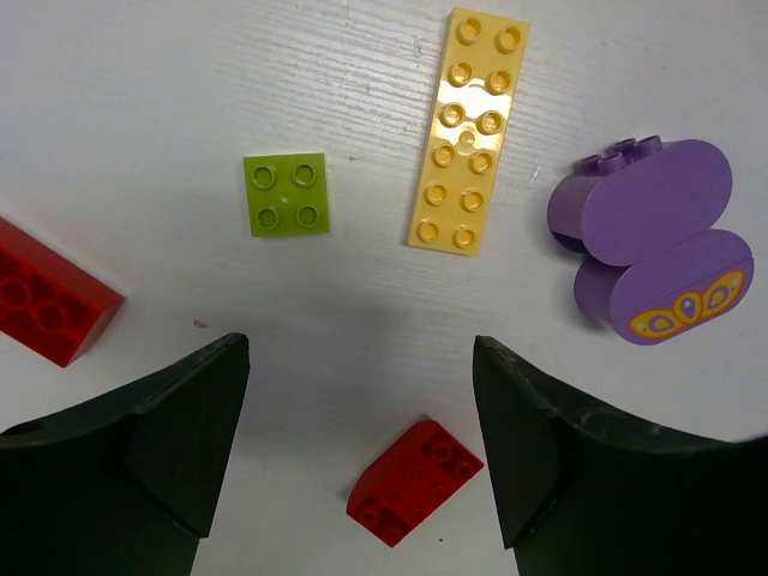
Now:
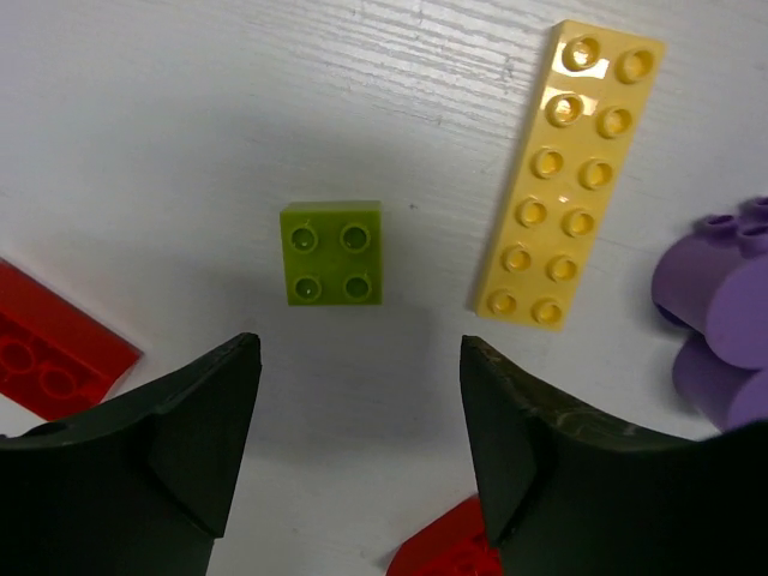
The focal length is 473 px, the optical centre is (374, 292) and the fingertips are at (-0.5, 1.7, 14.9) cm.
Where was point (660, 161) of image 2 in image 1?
[539, 115]
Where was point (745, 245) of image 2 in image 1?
[604, 168]
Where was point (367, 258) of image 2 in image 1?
[315, 191]
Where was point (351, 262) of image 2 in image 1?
[302, 194]
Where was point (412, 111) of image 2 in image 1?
[346, 81]
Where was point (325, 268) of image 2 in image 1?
[282, 200]
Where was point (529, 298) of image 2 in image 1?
[449, 227]
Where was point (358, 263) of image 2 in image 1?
[308, 195]
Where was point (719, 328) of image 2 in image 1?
[591, 231]
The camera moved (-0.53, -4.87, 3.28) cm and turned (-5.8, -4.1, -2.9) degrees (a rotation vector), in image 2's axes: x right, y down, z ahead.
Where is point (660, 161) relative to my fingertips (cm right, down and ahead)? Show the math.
In image 1: (539, 115)
Lens distortion: small
With the camera's turn undone = (539, 115) rotated by (5.8, 4.1, 2.9) degrees = (597, 62)
Disparity in y = 62 - 161 = -99 px
Pixels from centre = 62 - 292 = -230 px
Depth = (focal length · move down - pixels from centre · move ahead) / disparity = (473 · (-4.87) - (-230) · 3.28) / (-99) = (-2303.51 - (-754.4)) / (-99) = -1549.11 / (-99) = 15.6 cm
Right of the camera = (x - centre x) · depth / focal length = (660 - 374) · 15.6 / 473 = 9.4 cm
Down from the camera = (y - centre y) · depth / focal length = (161 - 292) · 15.6 / 473 = -4.3 cm
From the fingertips = (right, down, depth) - fingertips = (9.4, -4.3, 15.6) - (-0.5, 1.7, 14.9) = (9.9, -6.0, 0.7) cm
Would closing now pinch that exact spot? no
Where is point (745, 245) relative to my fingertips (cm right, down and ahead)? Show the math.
In image 1: (604, 168)
Lens distortion: small
With the camera's turn undone = (604, 168) rotated by (5.8, 4.1, 2.9) degrees = (664, 123)
Disparity in y = 123 - 245 = -122 px
Pixels from centre = 123 - 292 = -169 px
Depth = (focal length · move down - pixels from centre · move ahead) / disparity = (473 · (-4.87) - (-169) · 3.28) / (-122) = (-2303.51 - (-554.32)) / (-122) = -1749.19 / (-122) = 14.3 cm
Right of the camera ≈ 11.4 cm
Down from the camera ≈ -1.5 cm
From the fingertips = (right, down, depth) - fingertips = (11.4, -1.5, 14.3) - (-0.5, 1.7, 14.9) = (11.9, -3.2, -0.6) cm
Would closing now pinch that exact spot? no
